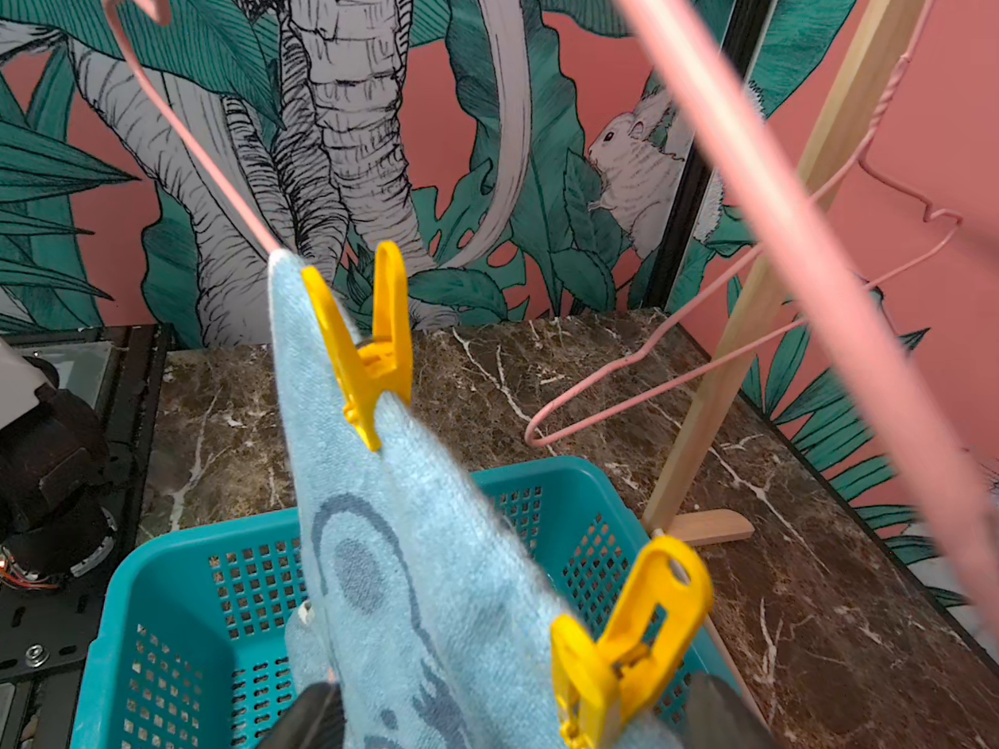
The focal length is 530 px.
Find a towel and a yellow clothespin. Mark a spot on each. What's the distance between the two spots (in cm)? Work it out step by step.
Towel: pixel (430, 611), depth ≈ 13.9 cm
Yellow clothespin: pixel (372, 370), depth ≈ 14.4 cm
Difference in the image plane ≈ 6.1 cm
Depth difference = 14.4 − 13.9 = 0.5 cm
Total distance = √(difference in the image plane² + depth difference²) = √(6.1² + 0.5²) = 6.1 cm
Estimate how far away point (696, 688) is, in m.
0.090
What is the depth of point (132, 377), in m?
0.601
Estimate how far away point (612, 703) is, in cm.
9.3
